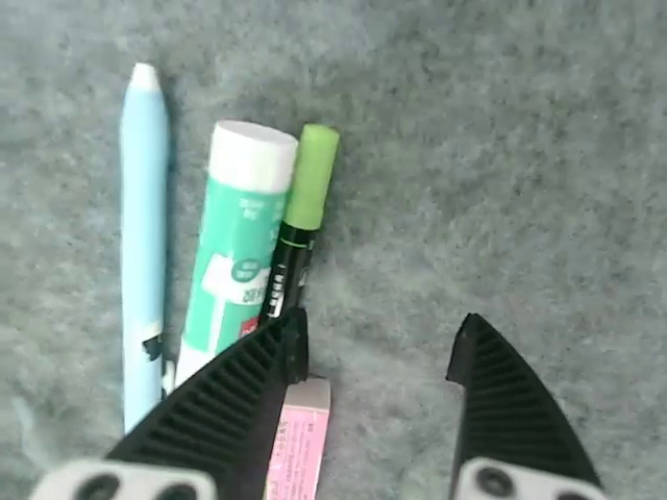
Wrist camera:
how long the green highlighter at (303, 207) in real life
Report lengths in millimeters. Answer in JSON.
Answer:
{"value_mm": 53}
If I'm looking through this camera, how far away is the green-and-white glue stick at (233, 240) in millimeters? Answer in JSON.
Answer:
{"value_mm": 114}
Work out how far the light blue pen at (143, 229) is from the camera's viewpoint. Report lengths in millimeters. Answer in JSON.
Answer:
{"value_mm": 119}
